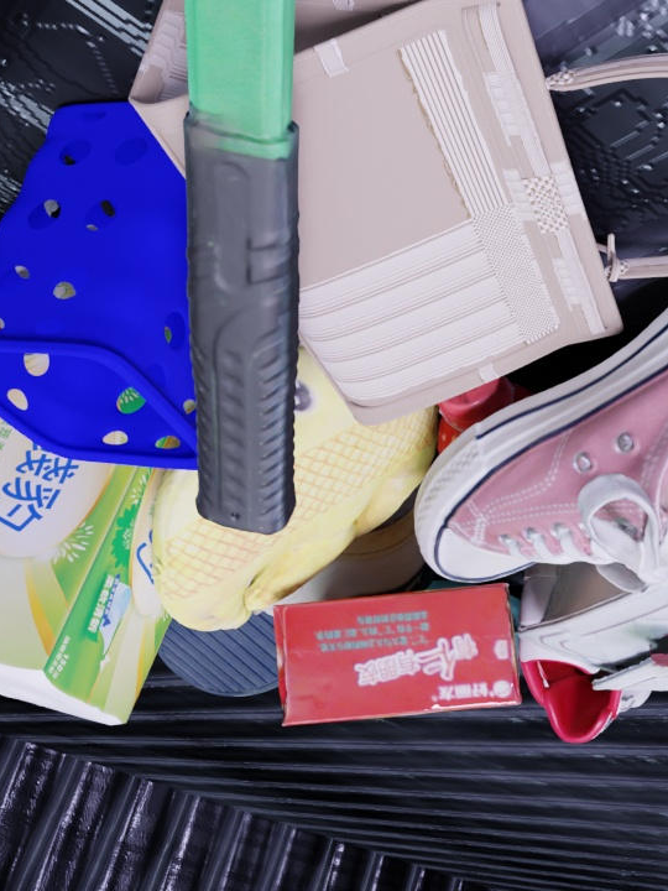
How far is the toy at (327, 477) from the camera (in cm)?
52.5
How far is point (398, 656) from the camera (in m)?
0.608
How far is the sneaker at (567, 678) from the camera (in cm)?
78.9
